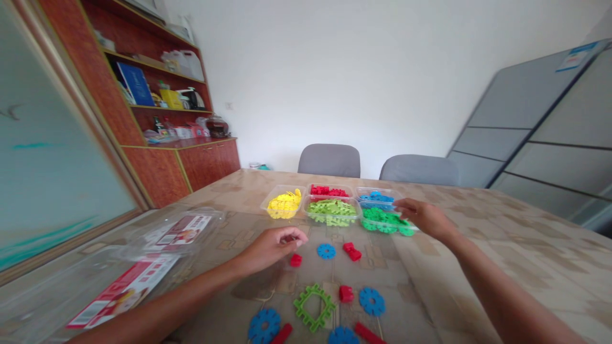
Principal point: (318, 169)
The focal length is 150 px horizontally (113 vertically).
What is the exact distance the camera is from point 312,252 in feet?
1.07

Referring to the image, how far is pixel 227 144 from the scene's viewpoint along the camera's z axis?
5.300 ft

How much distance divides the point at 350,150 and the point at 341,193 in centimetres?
57.4

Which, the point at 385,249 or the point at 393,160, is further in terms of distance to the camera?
the point at 393,160

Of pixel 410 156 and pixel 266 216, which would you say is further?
pixel 410 156

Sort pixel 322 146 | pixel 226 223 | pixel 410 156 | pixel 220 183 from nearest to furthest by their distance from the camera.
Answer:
pixel 226 223, pixel 220 183, pixel 410 156, pixel 322 146

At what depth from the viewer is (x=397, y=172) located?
800 millimetres

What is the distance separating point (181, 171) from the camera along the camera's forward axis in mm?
1178

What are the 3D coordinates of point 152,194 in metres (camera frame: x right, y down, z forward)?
(-1.464, 0.293, 1.332)

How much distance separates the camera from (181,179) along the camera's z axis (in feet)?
3.99

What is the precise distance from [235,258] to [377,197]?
18.44 inches

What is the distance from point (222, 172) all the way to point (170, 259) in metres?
1.59

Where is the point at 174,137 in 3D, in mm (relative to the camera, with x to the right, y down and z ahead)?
(-1300, -392, 1363)

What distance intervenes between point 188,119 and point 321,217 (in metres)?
1.93

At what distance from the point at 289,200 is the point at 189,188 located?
1.27m

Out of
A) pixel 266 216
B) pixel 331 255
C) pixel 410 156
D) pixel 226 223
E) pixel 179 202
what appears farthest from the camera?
pixel 410 156

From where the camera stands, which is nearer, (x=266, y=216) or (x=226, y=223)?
(x=226, y=223)

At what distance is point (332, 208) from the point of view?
0.41m

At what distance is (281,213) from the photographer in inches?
16.89

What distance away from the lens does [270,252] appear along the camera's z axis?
0.818 ft

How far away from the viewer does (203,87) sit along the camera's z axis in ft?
4.78

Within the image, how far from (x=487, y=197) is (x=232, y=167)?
82.64 inches

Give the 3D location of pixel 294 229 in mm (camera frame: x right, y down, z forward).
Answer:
(-45, 159, 300)
